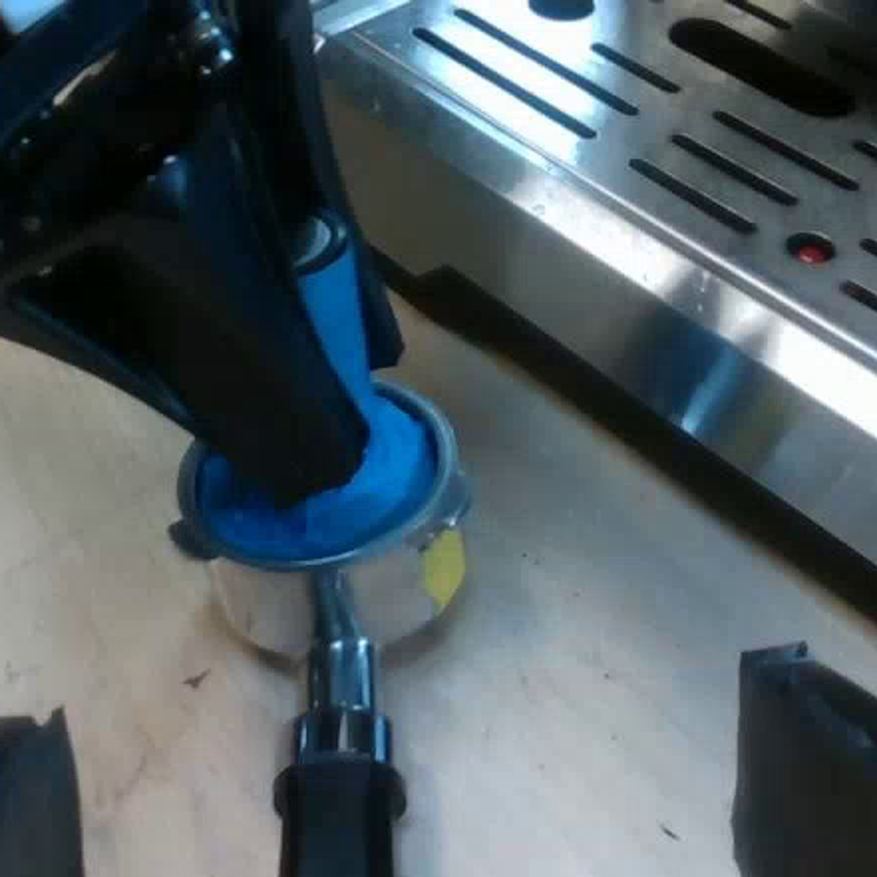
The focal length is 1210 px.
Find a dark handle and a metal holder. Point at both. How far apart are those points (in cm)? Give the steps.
Dark handle: pixel (335, 854), depth ≈ 21.7 cm
Metal holder: pixel (331, 587), depth ≈ 24.3 cm
Gap across the image ≈ 4.6 cm
Depth gap = 24.3 - 21.7 = 2.6 cm
Distance = √(gap across the image² + depth gap²) = √(4.6² + 2.6²) = 5.3 cm
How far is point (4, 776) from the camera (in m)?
0.091
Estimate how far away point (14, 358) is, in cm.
33.5
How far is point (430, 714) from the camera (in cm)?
26.2
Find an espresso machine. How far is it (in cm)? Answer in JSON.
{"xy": [766, 301], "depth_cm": 26.4}
